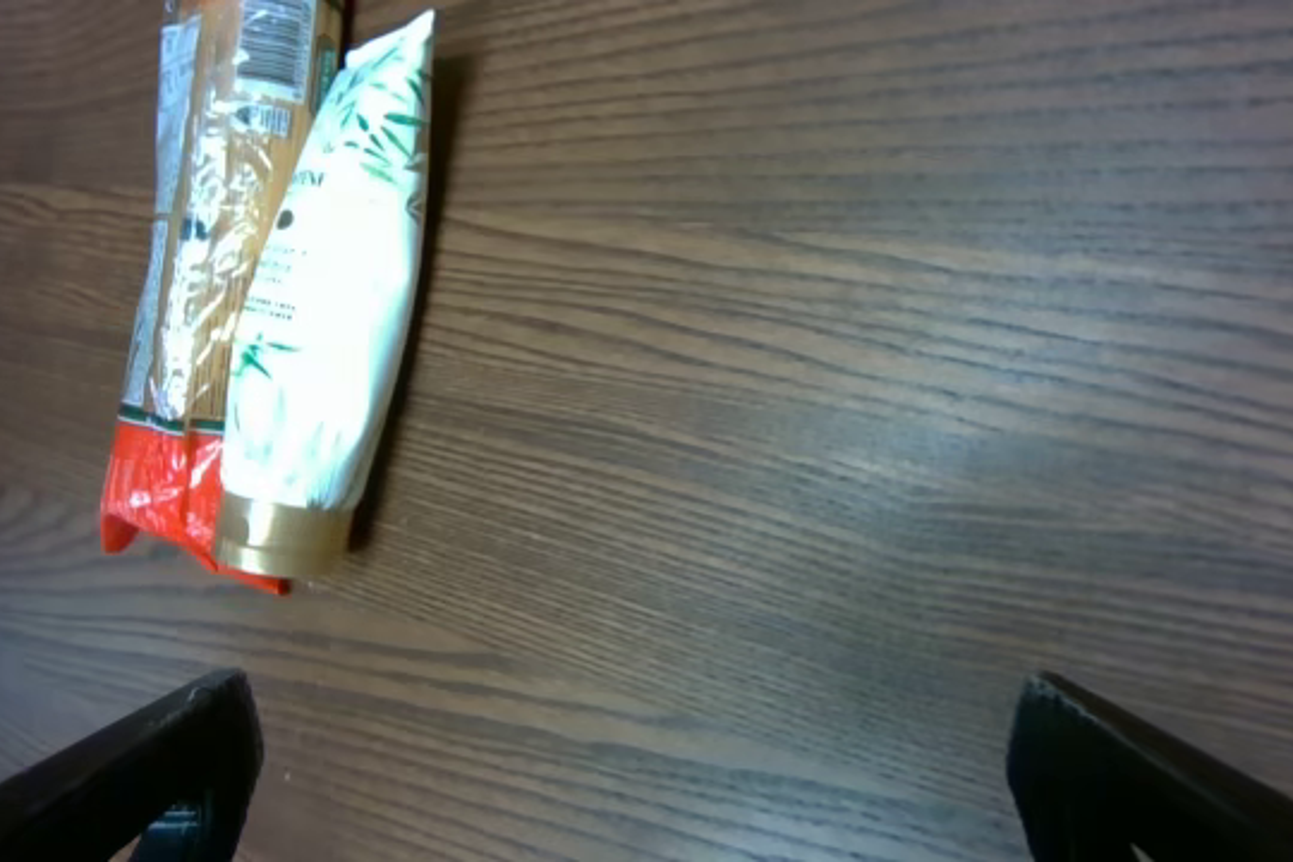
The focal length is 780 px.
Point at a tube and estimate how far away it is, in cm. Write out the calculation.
Location: (319, 336)
Edge pixels: (257, 273), (411, 309)
Size in the image = √((411 - 257)² + (309 - 273)²) = 158 px
Actual size ≈ 5.7 cm
Depth = focal length × actual size / size in the image = 780 × 5.7 / 158 = 28.1 cm
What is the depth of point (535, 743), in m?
0.281
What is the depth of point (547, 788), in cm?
27.9
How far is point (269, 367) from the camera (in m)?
0.284
